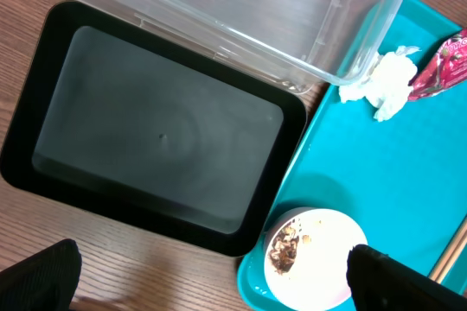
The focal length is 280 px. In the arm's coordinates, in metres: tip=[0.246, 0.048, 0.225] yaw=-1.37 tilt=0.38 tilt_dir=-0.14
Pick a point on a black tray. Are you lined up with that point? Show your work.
Black tray: at (154, 136)
Where the gripper would land: (188, 165)
Error right in the image ≈ -0.037 m
Error up in the image ≈ 0.032 m
Image right, in the arm's axes = (cos(yaw), sin(yaw)) = (cos(-1.37), sin(-1.37)) = (0.199, -0.980)
Image up, in the arm's axes = (-sin(yaw), cos(yaw)) = (0.980, 0.199)
Move = error right × image right + error up × image up = -0.037 × (0.199, -0.980) + 0.032 × (0.980, 0.199) = (0.024, 0.043) m
New position = tip + move = (0.246, 0.048) + (0.024, 0.043) = (0.270, 0.091) m
Length of the move = √(0.024² + 0.043²) = 0.049 m
Lined up (within 0.02 m)? 0.049 ≥ 0.02, so no
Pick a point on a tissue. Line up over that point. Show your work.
Tissue: at (382, 85)
Where the gripper would land: (188, 165)
Error right in the image ≈ 0.216 m
Error up in the image ≈ 0.093 m
Image right, in the arm's axes = (cos(yaw), sin(yaw)) = (cos(-1.37), sin(-1.37)) = (0.199, -0.980)
Image up, in the arm's axes = (-sin(yaw), cos(yaw)) = (0.980, 0.199)
Move = error right × image right + error up × image up = 0.216 × (0.199, -0.980) + 0.093 × (0.980, 0.199) = (0.134, -0.193) m
New position = tip + move = (0.246, 0.048) + (0.134, -0.193) = (0.380, -0.145) m
Length of the move = √(0.134² + (-0.193)²) = 0.235 m
Lined up before moving (within 0.02 m)? 0.235 ≥ 0.02, so no
